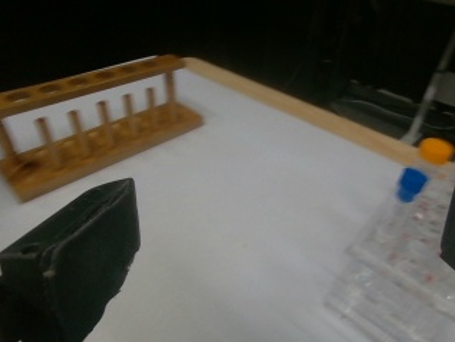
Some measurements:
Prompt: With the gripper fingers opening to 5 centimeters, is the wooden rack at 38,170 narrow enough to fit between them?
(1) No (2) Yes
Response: 1

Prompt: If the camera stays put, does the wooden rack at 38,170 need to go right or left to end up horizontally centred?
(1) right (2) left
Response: 1

